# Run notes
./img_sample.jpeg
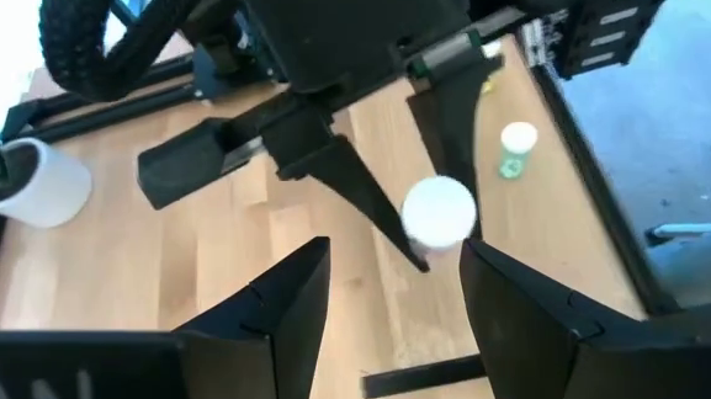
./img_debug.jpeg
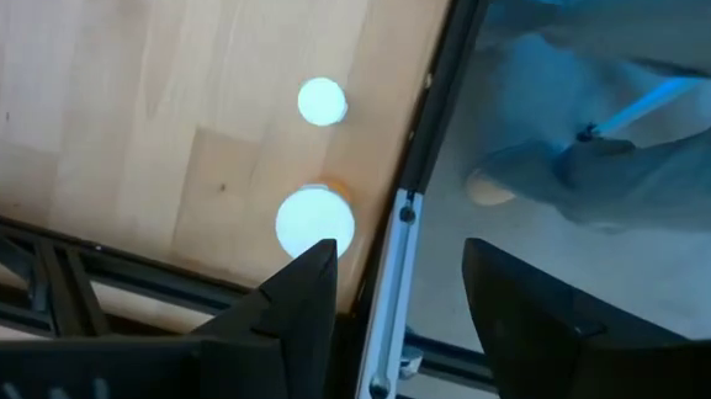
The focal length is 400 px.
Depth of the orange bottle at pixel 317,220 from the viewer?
~228 millimetres.
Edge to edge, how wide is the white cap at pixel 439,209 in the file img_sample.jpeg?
~28 millimetres.
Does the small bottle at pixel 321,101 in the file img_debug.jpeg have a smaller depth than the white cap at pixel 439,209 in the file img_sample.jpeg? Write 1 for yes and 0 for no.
0
